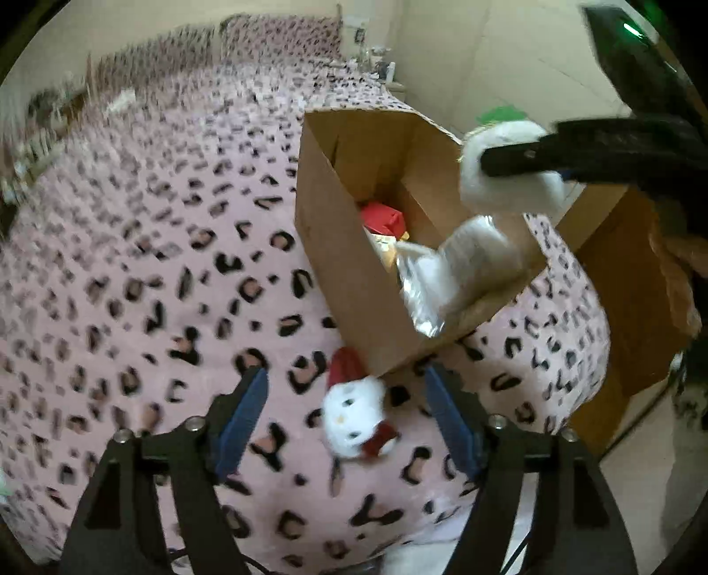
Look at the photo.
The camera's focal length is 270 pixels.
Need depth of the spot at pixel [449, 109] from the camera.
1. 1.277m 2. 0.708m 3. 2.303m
1
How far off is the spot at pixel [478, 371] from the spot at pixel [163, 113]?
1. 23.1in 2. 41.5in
2
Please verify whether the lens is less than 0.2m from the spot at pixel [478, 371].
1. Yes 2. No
2
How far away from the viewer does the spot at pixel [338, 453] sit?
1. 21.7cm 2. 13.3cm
1
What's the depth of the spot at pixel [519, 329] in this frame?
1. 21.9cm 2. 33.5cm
2
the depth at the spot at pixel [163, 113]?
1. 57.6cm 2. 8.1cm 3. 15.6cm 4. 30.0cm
1
